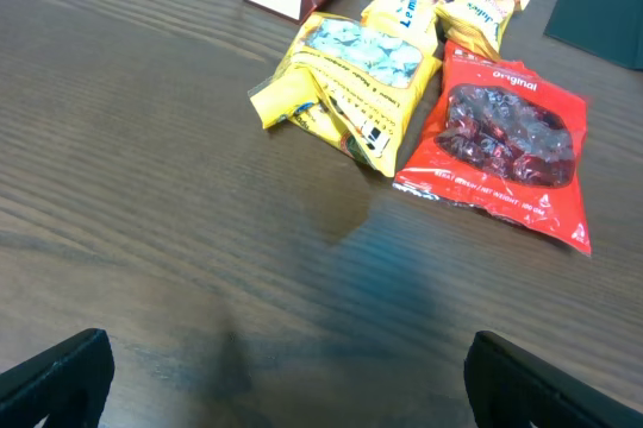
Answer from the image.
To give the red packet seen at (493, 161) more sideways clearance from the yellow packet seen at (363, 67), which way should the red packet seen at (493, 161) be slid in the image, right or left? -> Right
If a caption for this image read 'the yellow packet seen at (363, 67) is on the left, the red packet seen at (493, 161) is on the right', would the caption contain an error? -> No
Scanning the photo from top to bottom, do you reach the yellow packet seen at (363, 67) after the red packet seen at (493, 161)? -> No
